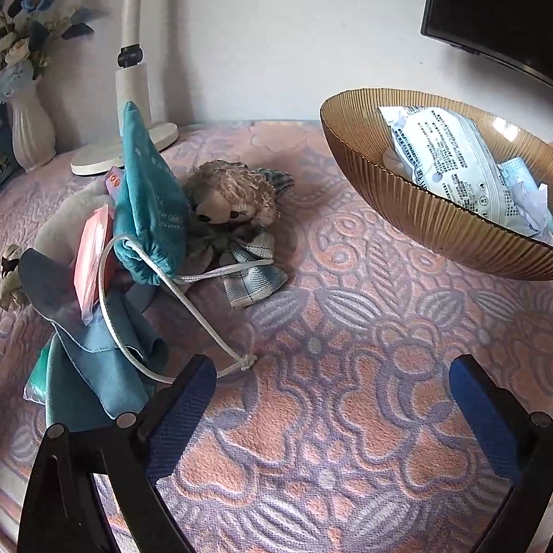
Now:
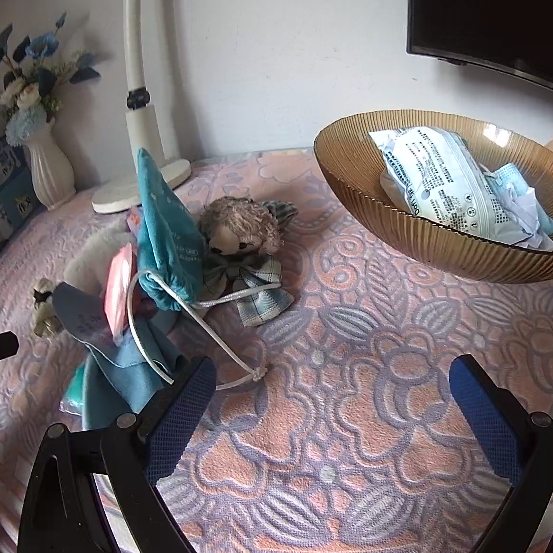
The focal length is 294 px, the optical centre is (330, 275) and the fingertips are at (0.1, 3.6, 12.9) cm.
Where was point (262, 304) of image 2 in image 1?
[252, 282]
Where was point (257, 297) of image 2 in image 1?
[247, 273]
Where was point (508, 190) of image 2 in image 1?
[520, 184]
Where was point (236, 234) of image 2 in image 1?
[228, 201]
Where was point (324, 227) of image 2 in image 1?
[321, 203]
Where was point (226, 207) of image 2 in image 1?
[219, 171]
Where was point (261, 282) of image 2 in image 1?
[252, 257]
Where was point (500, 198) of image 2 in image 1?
[511, 191]
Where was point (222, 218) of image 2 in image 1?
[214, 182]
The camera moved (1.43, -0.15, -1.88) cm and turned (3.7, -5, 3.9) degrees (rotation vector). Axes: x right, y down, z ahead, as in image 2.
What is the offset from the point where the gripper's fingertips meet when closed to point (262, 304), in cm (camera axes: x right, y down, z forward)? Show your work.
Match in image 1: (252, 282)
Lens distortion: small
With the camera's turn undone = (252, 282) rotated by (-3.7, 5, -3.9) degrees = (280, 305)
Parallax in x = 280 - 262 = 18 px
Pixels from centre = 280 - 330 = -50 px
Depth = (focal length * move right - pixels from centre * move ahead) / parallax = (294 * 1.43 - (-50) * (-1.88)) / 18 = (420.42 - 94) / 18 = 326.42 / 18 = 18.1 cm
Right of the camera: about -4.3 cm
Down from the camera: about 1.9 cm
Offset = (right, down, depth) - fingertips = (-4.3, 1.9, 18.1) - (0.1, 3.6, 12.9) = (-4.4, -1.7, 5.2) cm
Between the fingers? no
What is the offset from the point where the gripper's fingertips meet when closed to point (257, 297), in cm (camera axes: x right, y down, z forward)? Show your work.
Match in image 1: (247, 273)
Lens distortion: small
With the camera's turn undone = (247, 273) rotated by (-3.7, 5, -3.9) degrees = (275, 297)
Parallax in x = 275 - 257 = 18 px
Pixels from centre = 275 - 330 = -55 px
Depth = (focal length * move right - pixels from centre * move ahead) / parallax = (294 * 1.43 - (-55) * (-1.88)) / 18 = (420.42 - 103.4) / 18 = 317.02 / 18 = 17.6 cm
Right of the camera = (x - centre x) * depth / focal length = (257 - 330) * 17.6 / 294 = -4.4 cm
Down from the camera = (y - centre y) * depth / focal length = (297 - 275) * 17.6 / 294 = 1.3 cm
Offset = (right, down, depth) - fingertips = (-4.4, 1.3, 17.6) - (0.1, 3.6, 12.9) = (-4.5, -2.3, 4.7) cm
Between the fingers? no
